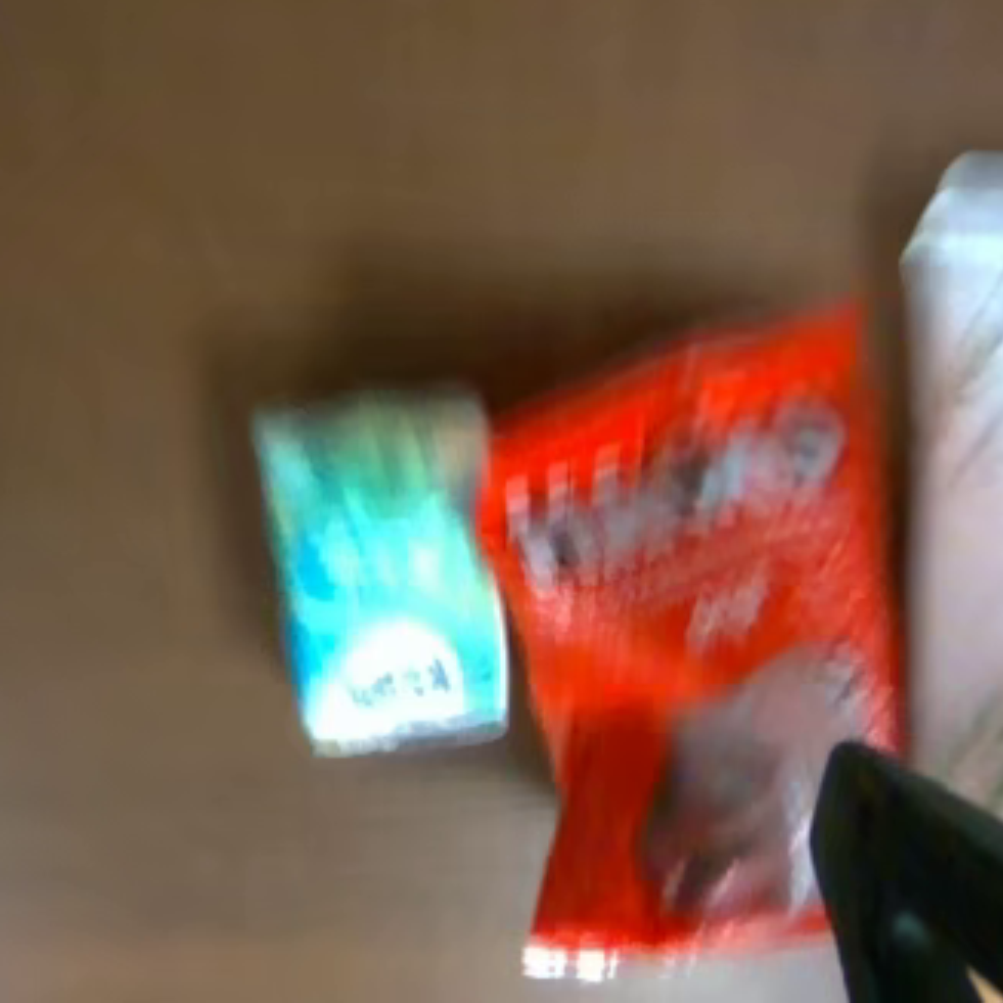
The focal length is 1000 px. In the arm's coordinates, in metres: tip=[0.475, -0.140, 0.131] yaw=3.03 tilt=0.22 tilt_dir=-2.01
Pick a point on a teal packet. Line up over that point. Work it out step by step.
Teal packet: at (369, 461)
Spot straight below the gripper: (318, 474)
Error right in the image ≈ 0.011 m
Error up in the image ≈ 0.003 m
Image right, in the arm's axes = (cos(yaw), sin(yaw)) = (cos(3.03), sin(3.03)) = (-0.994, 0.111)
Image up, in the arm's axes = (-sin(yaw), cos(yaw)) = (-0.111, -0.994)
Move = error right × image right + error up × image up = 0.011 × (-0.994, 0.111) + 0.003 × (-0.111, -0.994) = (-0.011, -0.002) m
Target = tip + move = (0.475, -0.140) + (-0.011, -0.002) = (0.464, -0.142) m
Distance to move = √((-0.011)² + (-0.002)²) = 0.011 m
Already lined up (within 0.02 m)? 0.011 < 0.02, so yes
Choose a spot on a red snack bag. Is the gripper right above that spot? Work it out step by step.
Red snack bag: at (682, 507)
Spot straight below the gripper: (318, 474)
Error right in the image ≈ 0.079 m
Error up in the image ≈ -0.008 m
Image right, in the arm's axes = (cos(yaw), sin(yaw)) = (cos(3.03), sin(3.03)) = (-0.994, 0.111)
Image up, in the arm's axes = (-sin(yaw), cos(yaw)) = (-0.111, -0.994)
Move = error right × image right + error up × image up = 0.079 × (-0.994, 0.111) + (-0.008) × (-0.111, -0.994) = (-0.078, 0.017) m
Target = tip + move = (0.475, -0.140) + (-0.078, 0.017) = (0.397, -0.123) m
Distance to move = √((-0.078)² + 0.017²) = 0.080 m
Lined up (within 0.02 m)? 0.080 ≥ 0.02, so no
